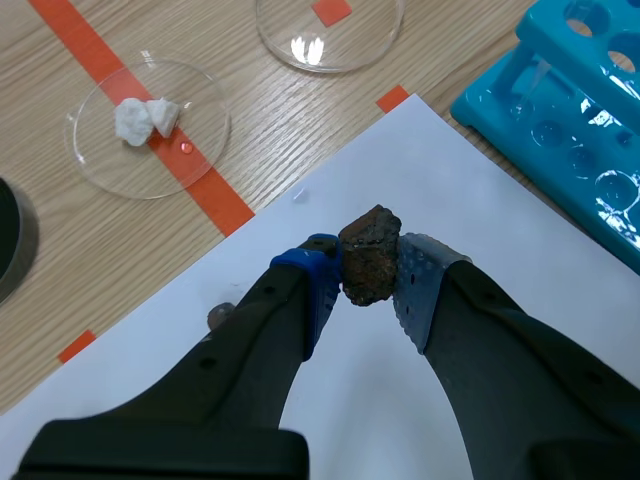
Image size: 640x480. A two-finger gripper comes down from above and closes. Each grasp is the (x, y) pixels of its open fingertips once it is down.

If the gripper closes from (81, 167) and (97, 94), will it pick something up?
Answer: No

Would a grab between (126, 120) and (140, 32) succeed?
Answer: No

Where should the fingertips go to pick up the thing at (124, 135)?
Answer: [[144, 165], [151, 92]]

